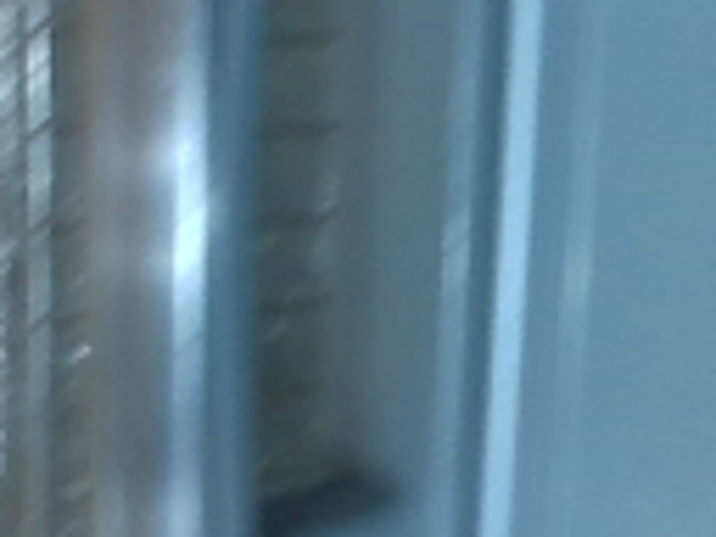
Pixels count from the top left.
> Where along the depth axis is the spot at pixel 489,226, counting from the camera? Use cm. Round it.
23 cm
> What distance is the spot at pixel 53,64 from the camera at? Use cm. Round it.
33 cm
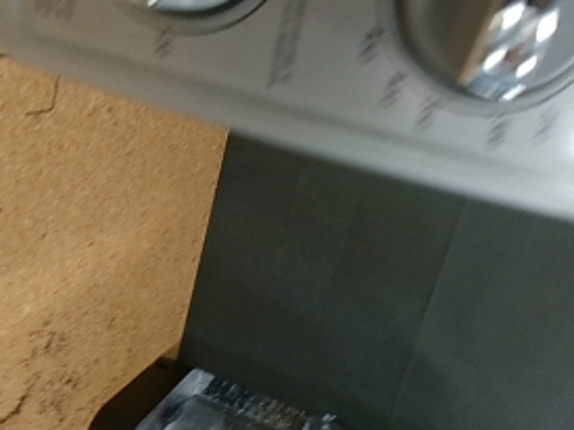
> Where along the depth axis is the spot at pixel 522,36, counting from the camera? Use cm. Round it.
10 cm
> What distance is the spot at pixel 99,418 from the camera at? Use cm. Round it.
45 cm
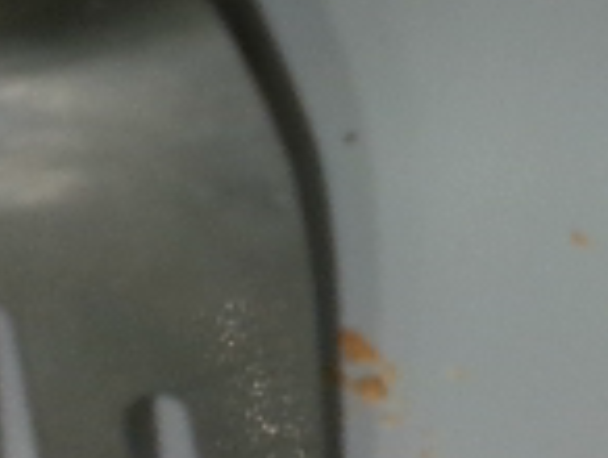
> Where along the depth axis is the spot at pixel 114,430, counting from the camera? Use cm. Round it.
8 cm
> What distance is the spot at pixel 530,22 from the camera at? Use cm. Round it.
8 cm
